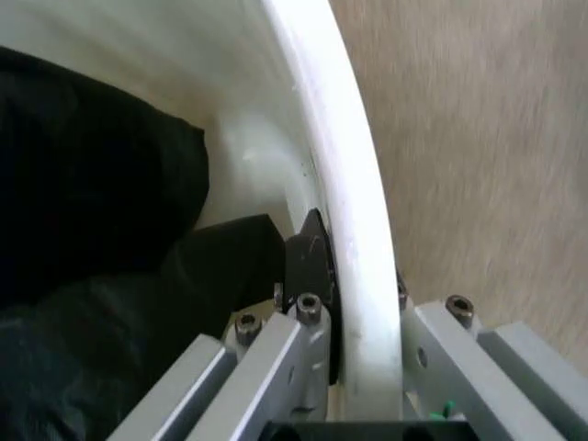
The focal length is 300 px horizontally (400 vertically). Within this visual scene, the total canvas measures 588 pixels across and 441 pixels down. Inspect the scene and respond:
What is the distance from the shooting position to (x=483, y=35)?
335 millimetres

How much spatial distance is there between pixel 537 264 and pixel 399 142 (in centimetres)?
18.1

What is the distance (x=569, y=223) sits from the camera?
319 mm

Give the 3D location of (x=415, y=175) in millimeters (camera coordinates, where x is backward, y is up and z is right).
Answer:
(-352, 41, 148)

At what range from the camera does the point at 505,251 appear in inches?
13.08

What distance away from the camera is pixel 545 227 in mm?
324

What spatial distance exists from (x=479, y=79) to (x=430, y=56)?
2.26 inches

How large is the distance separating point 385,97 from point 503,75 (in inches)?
5.06

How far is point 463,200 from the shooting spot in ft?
1.120

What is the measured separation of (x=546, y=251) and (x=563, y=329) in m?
0.066

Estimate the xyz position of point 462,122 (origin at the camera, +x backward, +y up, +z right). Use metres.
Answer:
(-0.342, 0.085, 0.198)

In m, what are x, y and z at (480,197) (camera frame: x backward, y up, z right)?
(-0.338, 0.020, 0.216)

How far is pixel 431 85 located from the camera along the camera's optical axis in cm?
34.9

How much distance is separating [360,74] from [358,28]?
0.042m

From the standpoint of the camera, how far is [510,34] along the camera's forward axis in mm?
329

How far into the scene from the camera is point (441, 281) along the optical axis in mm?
347

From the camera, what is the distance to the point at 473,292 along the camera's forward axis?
1.114 ft

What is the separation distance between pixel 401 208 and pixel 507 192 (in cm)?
11.5
